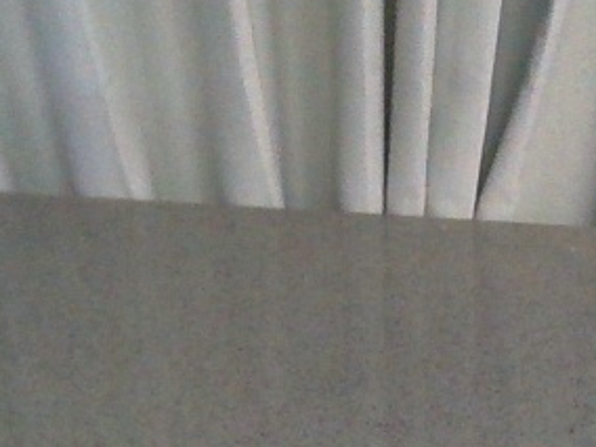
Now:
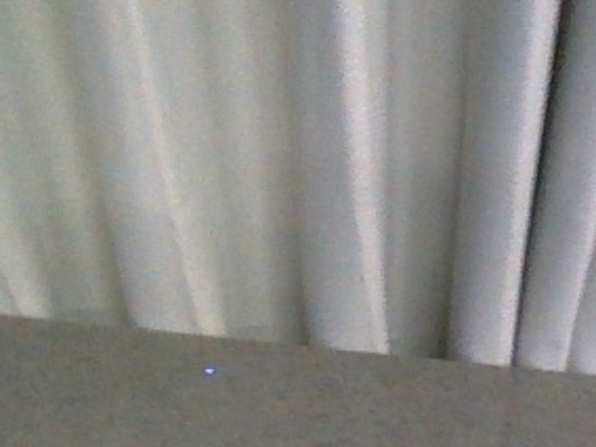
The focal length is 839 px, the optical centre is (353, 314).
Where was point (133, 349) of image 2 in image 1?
[76, 209]
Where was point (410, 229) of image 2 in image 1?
[296, 103]
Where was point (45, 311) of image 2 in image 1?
[6, 187]
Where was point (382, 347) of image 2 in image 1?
[279, 203]
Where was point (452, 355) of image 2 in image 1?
[336, 208]
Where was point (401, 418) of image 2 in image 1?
[284, 247]
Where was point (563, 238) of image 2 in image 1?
[408, 97]
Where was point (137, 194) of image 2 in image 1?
[75, 75]
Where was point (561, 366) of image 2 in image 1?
[420, 212]
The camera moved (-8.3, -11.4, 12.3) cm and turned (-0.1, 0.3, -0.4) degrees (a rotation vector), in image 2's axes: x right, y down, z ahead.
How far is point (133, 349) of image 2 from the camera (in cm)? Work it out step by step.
Same point in image 1: (76, 209)
Lens distortion: small
Without the rotation = (76, 209) rotated by (0.1, -0.3, 0.4) degrees = (72, 205)
Disparity in y = 205 - 349 = -144 px
Pixels from centre = 205 - 314 = -109 px
Depth = (focal length * move down - pixels from centre * move ahead) / disparity = (839 * (-11.4) - (-109) * 12.3) / (-144) = (-9564.6 - (-1340.7)) / (-144) = -8223.9 / (-144) = 57.1 cm
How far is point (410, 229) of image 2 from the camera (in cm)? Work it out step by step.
Same point in image 1: (296, 103)
Lens distortion: small
Without the rotation = (296, 103) rotated by (0.1, -0.3, 0.4) degrees = (293, 101)
Disparity in y = 101 - 229 = -128 px
Pixels from centre = 101 - 314 = -213 px
Depth = (focal length * move down - pixels from centre * move ahead) / disparity = (839 * (-11.4) - (-213) * 12.3) / (-128) = (-9564.6 - (-2619.9)) / (-128) = -6944.7 / (-128) = 54.3 cm
